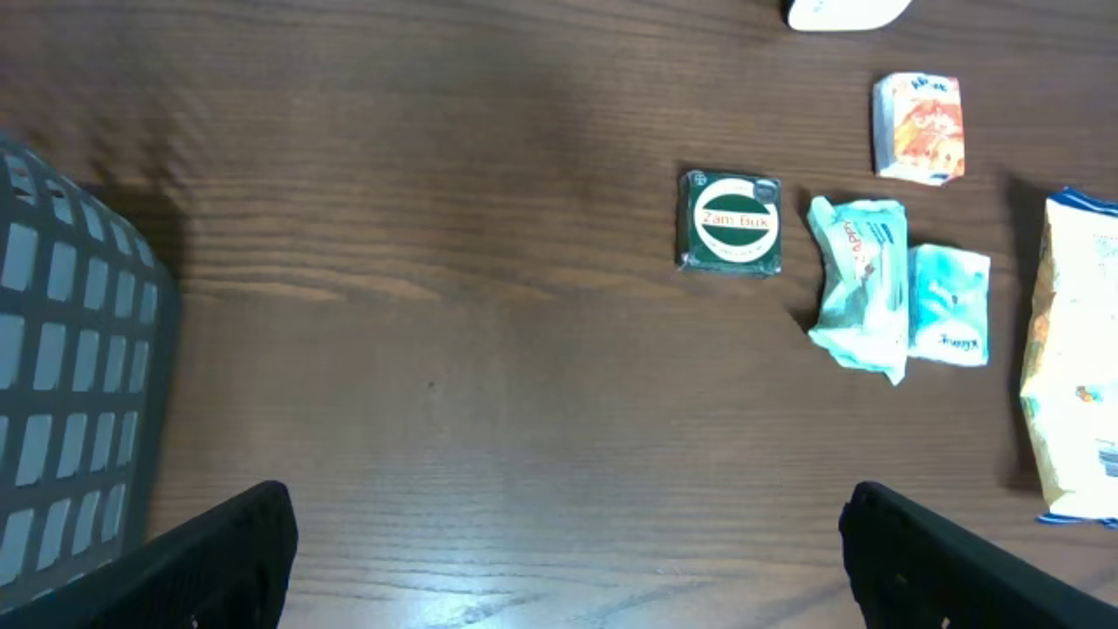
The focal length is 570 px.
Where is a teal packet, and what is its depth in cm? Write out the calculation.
Pixel: (860, 229)
Edges: (858, 201), (858, 367)
Size in pixels = 367 - 201 = 166 px
Actual size ≈ 11.1 cm
Depth = focal length · actual size / size in pixels = 570 · 11.1 / 166 = 38.1 cm
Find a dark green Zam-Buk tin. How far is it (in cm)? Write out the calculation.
Pixel: (727, 201)
Edges: (680, 222), (780, 226)
Size in pixels = √((780 - 680)² + (226 - 222)²) = 100 px
Actual size ≈ 6.4 cm
Depth = focal length · actual size / size in pixels = 570 · 6.4 / 100 = 36.5 cm
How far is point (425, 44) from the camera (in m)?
0.390
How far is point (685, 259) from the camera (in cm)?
36.4
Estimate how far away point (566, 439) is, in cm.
35.7
